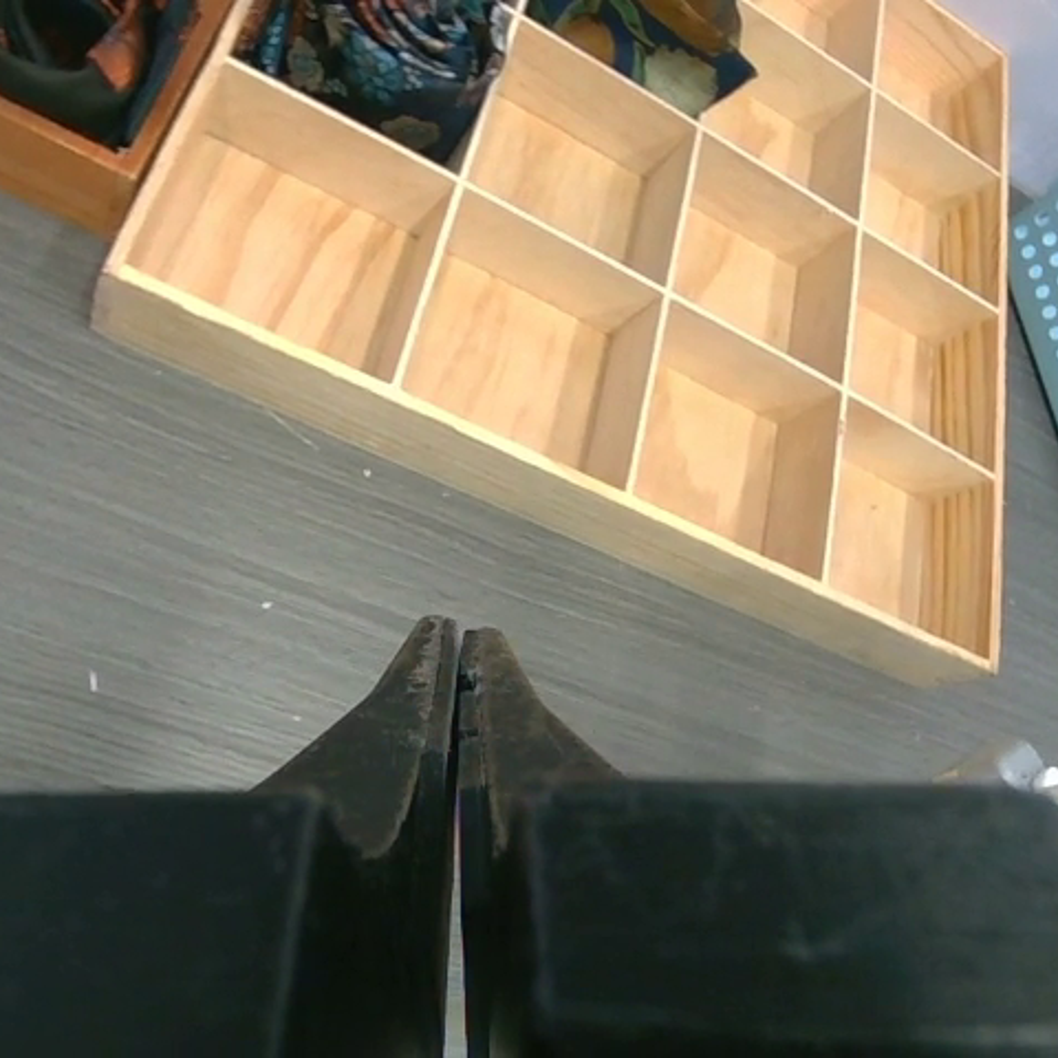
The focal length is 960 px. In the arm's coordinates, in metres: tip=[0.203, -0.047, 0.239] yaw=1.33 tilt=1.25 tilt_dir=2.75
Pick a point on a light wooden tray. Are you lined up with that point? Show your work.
Light wooden tray: pixel (505, 474)
Going straight down, the gripper lands at: (194, 777)
Offset right in the image: about 0.108 m
Offset up in the image: about 0.124 m
Image right, in the arm's axes = (cos(yaw), sin(yaw)) = (cos(1.33), sin(1.33)) = (0.238, 0.971)
Image up, in the arm's axes = (-sin(yaw), cos(yaw)) = (-0.971, 0.238)
Move = offset right * image right + offset up * image up = 0.108 * (0.238, 0.971) + 0.124 * (-0.971, 0.238) = (-0.095, 0.134) m
New position = tip + move = (0.203, -0.047) + (-0.095, 0.134) = (0.108, 0.087) m
Length of the move = sqrt((-0.095)^2 + 0.134^2) = 0.164 m
Lined up (within 0.02 m)? 0.164 >= 0.02, so no
